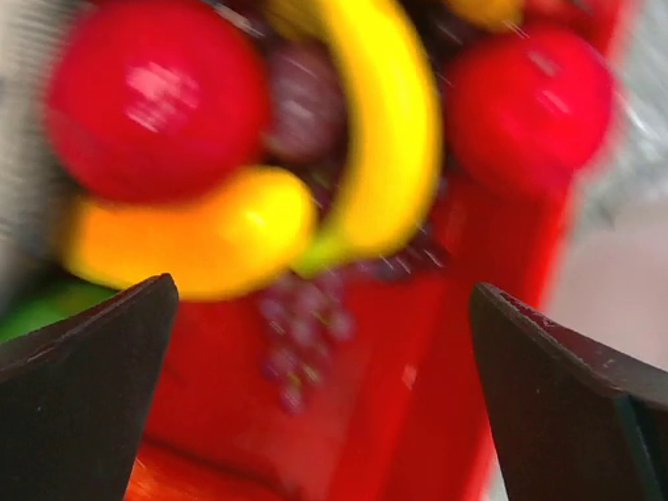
(1) quick one: does the yellow banana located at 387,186 move right or left to get to the dark red tomato located at 160,99?
Solution: Left.
(2) relative to the dark red tomato located at 160,99, is the yellow banana down or up in the photo
Solution: Down.
